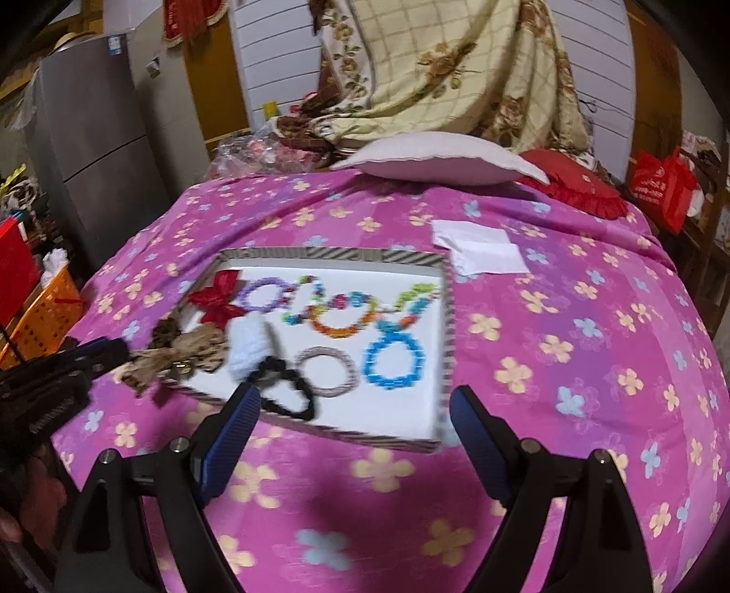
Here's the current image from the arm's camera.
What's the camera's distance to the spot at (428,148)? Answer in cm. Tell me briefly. About 46.0 centimetres from the camera.
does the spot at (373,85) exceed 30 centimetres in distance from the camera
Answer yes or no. yes
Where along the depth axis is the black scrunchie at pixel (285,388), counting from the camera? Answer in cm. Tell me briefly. 25.8 centimetres from the camera.
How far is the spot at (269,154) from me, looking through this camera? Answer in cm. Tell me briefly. About 87.7 centimetres from the camera.
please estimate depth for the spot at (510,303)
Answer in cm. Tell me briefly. Depth: 30.5 centimetres.
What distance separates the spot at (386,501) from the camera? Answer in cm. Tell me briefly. That's 17.9 centimetres.
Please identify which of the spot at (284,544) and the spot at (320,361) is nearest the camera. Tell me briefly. It looks like the spot at (284,544) is nearer.
